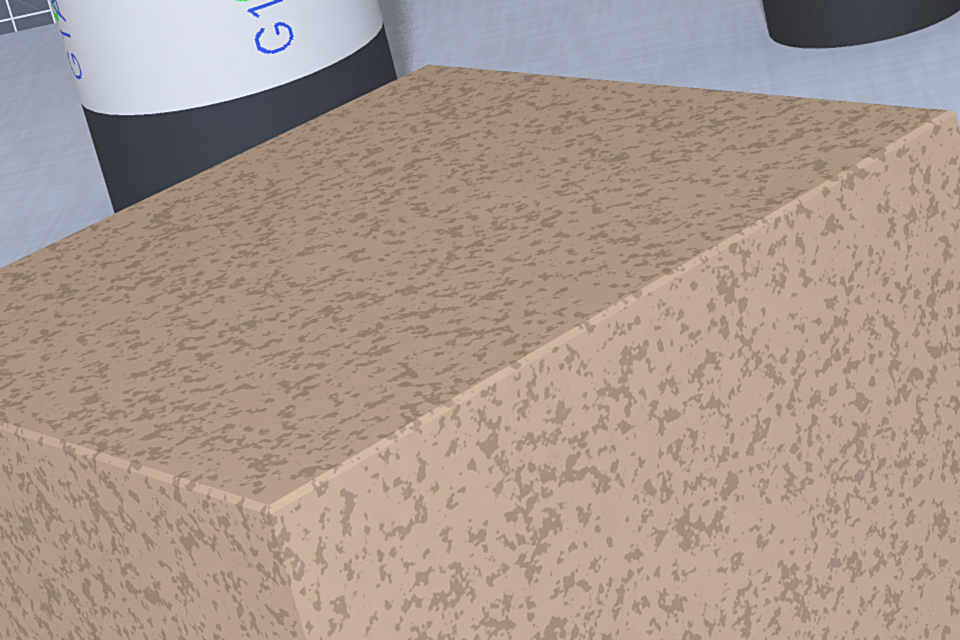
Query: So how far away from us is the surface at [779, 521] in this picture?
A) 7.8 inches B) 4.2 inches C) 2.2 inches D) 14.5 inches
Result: D
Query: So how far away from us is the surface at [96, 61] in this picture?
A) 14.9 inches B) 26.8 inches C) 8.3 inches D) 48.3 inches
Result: B
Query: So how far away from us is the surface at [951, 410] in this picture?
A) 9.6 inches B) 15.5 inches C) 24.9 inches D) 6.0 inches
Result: B
